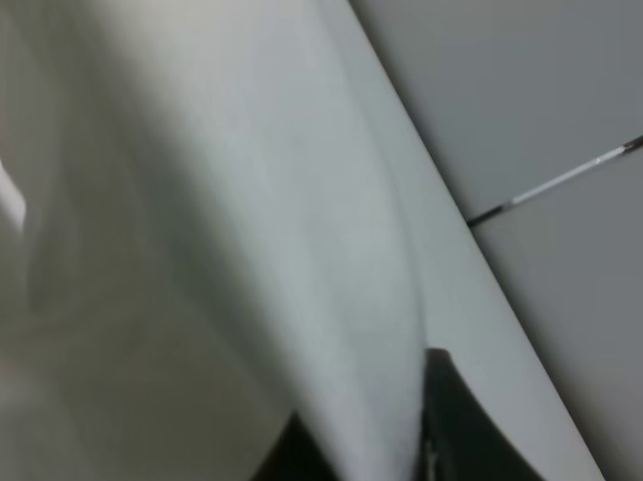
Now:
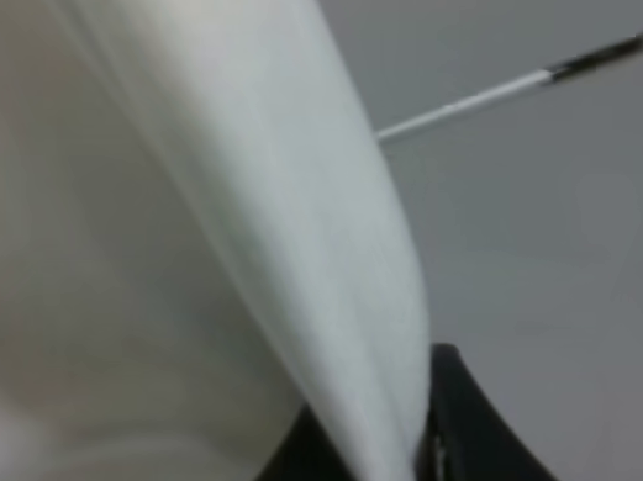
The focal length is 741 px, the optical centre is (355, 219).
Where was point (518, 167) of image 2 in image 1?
[602, 215]
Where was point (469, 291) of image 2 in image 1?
[584, 295]
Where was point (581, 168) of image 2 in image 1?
[639, 213]
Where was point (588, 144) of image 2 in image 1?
[640, 199]
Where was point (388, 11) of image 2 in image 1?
[516, 130]
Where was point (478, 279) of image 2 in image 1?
[588, 287]
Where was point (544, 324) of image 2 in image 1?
[631, 313]
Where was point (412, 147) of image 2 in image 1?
[540, 207]
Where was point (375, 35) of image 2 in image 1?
[511, 143]
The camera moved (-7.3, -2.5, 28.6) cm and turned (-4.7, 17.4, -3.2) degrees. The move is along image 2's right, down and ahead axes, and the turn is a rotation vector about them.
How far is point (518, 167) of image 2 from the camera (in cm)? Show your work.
Match in image 1: (602, 215)
Lens distortion: small
Without the rotation = (602, 215) rotated by (4.7, -17.4, 3.2) degrees = (370, 162)
Disparity in x = 370 - 518 = -148 px
Pixels from centre = 370 - 355 = 15 px
Depth = (focal length * move right - pixels from centre * move ahead) / disparity = (741 * (-7.3) - 15 * 28.6) / (-148) = (-5409.3 - 429) / (-148) = -5838.3 / (-148) = 39.4 cm
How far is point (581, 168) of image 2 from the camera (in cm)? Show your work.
Match in image 1: (639, 213)
Lens distortion: small
Without the rotation = (639, 213) rotated by (4.7, -17.4, 3.2) degrees = (403, 163)
Disparity in x = 403 - 581 = -178 px
Pixels from centre = 403 - 355 = 48 px
Depth = (focal length * move right - pixels from centre * move ahead) / disparity = (741 * (-7.3) - 48 * 28.6) / (-178) = (-5409.3 - 1372.8) / (-178) = -6782.1 / (-178) = 38.1 cm
